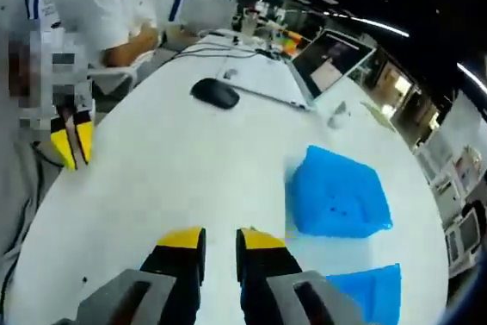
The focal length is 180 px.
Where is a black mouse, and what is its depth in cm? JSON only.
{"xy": [209, 90], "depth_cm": 34.5}
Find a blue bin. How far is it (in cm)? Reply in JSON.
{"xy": [337, 193], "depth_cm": 25.0}
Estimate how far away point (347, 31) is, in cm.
330.3
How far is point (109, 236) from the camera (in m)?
0.146
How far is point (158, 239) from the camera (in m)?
0.161
